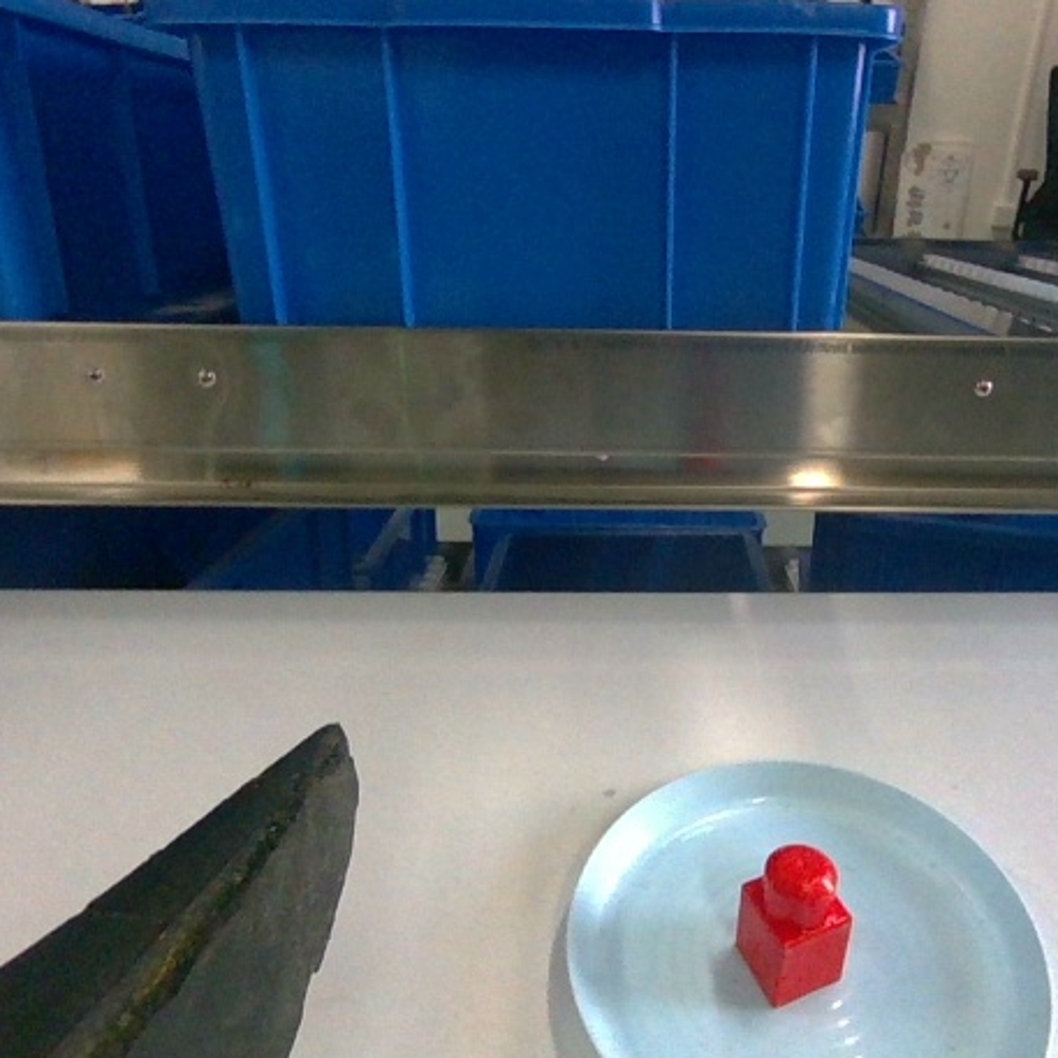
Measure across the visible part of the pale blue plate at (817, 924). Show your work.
Physical span ≈ 18.1 cm
Edges: (568, 924), (1031, 924)
Span in pixels = 1031 - 568 = 463 px
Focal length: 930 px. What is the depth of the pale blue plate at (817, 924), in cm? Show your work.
Depth = focal length · physical span / span in pixels = 930 · 18.1 / 463 = 36.4 cm
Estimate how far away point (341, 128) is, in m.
0.44
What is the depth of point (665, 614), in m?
0.57
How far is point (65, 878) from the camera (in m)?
0.39
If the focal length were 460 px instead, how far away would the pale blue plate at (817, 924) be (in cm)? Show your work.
Depth = focal length · physical span / span in pixels = 460 · 18.1 / 463 = 18.0 cm
